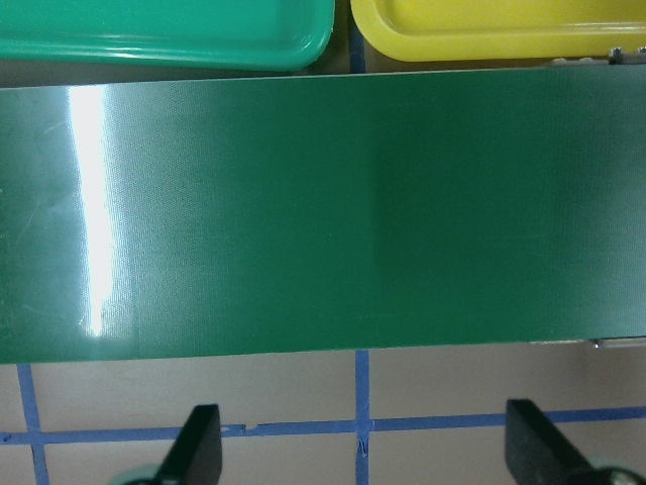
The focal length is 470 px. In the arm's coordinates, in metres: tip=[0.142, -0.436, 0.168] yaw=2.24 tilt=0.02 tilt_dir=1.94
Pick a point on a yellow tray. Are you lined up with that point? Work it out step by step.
Yellow tray: pixel (405, 29)
Spot straight below the gripper: (343, 323)
Gap right in the picture ≈ 0.045 m
Gap up in the picture ≈ 0.173 m
Picture right, in the arm's axes = (cos(yaw), sin(yaw)) = (cos(2.24), sin(2.24)) = (-0.620, 0.784)
Picture up, in the arm's axes = (-sin(yaw), cos(yaw)) = (-0.784, -0.620)
Move = gap right × picture right + gap up × picture up = 0.045 × (-0.620, 0.784) + 0.173 × (-0.784, -0.620) = (-0.164, -0.072) m
Goal = tip + move = (0.142, -0.436) + (-0.164, -0.072) = (-0.022, -0.508) m
Length of the move = √((-0.164)² + (-0.072)²) = 0.179 m
Lined up (within 0.02 m)? 0.179 ≥ 0.02, so no
